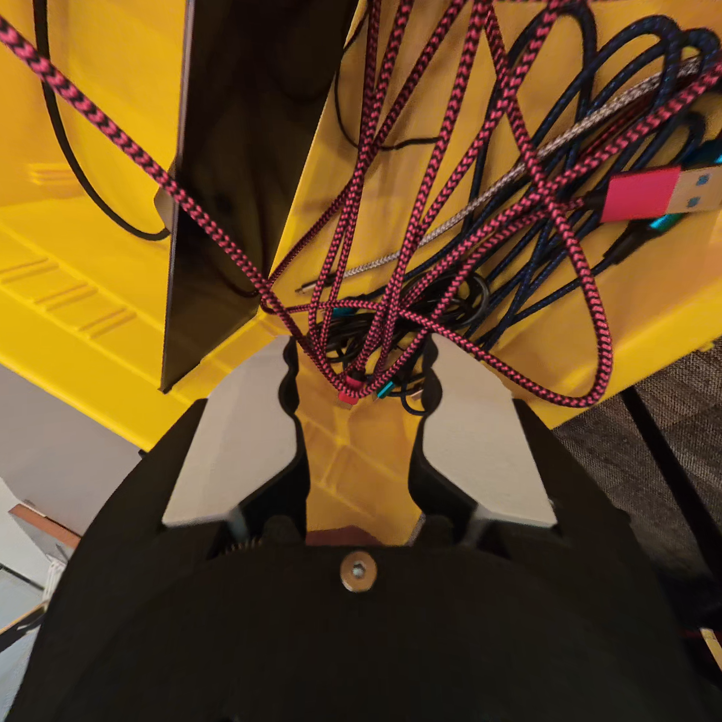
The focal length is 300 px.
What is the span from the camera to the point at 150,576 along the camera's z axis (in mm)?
52

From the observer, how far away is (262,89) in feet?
0.289

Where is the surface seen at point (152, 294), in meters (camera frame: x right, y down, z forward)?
(-0.119, -0.038, 0.173)

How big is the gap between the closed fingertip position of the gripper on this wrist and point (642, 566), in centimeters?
11.2

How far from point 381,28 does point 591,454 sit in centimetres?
126.4

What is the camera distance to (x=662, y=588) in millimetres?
1256

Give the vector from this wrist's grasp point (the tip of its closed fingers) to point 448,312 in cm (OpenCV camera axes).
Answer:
(4.2, -1.3, 0.2)

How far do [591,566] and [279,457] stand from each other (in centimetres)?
6.4

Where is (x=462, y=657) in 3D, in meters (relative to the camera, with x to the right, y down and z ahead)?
(0.014, 0.040, 0.041)

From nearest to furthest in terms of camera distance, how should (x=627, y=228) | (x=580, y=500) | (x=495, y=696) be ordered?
(x=495, y=696)
(x=580, y=500)
(x=627, y=228)

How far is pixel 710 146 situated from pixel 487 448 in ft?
0.387

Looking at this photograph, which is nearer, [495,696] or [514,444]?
[495,696]

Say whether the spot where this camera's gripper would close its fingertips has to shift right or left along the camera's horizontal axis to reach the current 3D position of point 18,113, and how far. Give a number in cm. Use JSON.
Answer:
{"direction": "left", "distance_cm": 16.6}

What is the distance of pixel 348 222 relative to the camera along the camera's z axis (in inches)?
4.72

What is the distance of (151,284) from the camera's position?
0.578 ft

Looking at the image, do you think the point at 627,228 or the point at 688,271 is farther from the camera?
the point at 627,228

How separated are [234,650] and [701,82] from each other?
0.503 feet

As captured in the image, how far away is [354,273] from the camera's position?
0.155 metres

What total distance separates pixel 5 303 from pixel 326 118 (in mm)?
166

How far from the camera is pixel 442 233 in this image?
12.6cm

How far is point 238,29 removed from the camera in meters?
0.071

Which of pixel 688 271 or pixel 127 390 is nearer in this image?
pixel 688 271

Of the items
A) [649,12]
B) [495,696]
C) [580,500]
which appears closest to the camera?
[495,696]

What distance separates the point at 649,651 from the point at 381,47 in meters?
0.170

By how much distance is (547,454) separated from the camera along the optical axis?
2.87 inches

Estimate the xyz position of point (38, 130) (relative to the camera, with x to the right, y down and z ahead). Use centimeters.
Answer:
(-16.6, -11.9, 15.6)

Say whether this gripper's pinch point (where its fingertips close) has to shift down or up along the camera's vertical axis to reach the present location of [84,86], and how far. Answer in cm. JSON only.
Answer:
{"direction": "up", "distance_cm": 12.6}
